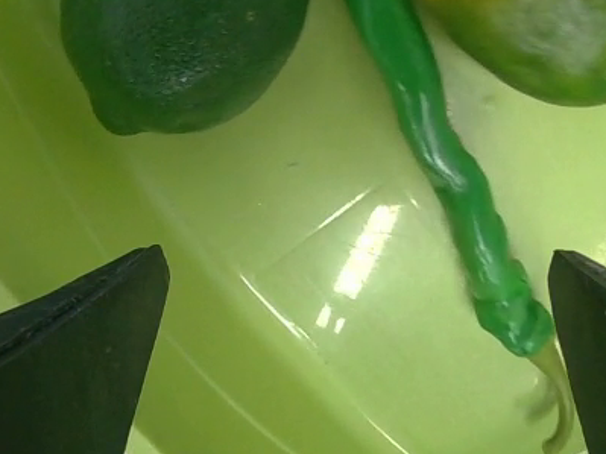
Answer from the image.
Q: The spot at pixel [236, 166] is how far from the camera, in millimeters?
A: 235 mm
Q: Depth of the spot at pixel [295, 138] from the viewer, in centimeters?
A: 23.2 cm
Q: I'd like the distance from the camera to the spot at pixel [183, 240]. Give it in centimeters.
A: 23.9 cm
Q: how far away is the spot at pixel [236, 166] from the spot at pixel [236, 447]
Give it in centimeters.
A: 9.3 cm
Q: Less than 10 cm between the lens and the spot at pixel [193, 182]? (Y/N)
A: N
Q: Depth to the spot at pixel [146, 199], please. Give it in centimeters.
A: 23.3 cm
